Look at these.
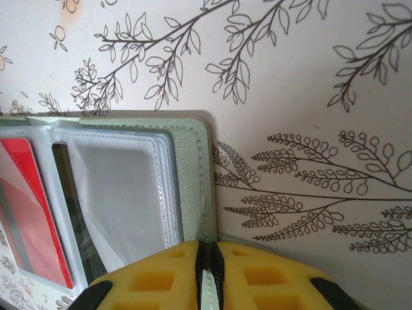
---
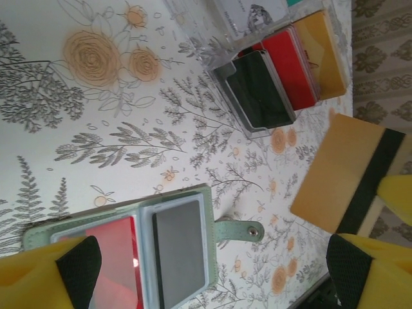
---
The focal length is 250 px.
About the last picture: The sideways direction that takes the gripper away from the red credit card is left.
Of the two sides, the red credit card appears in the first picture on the left.
